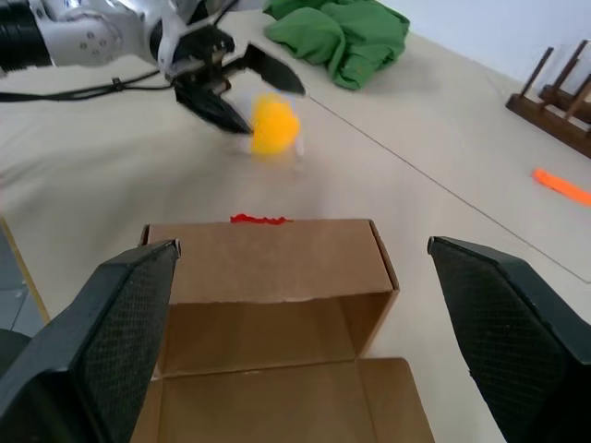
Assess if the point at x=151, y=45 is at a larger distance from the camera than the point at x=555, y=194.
No.

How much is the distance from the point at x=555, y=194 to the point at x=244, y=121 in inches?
14.4 inches.

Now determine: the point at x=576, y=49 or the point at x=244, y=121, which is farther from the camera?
The point at x=576, y=49.

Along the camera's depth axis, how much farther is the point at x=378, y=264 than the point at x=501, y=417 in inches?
5.1 inches.

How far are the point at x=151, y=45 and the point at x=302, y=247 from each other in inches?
8.9 inches.

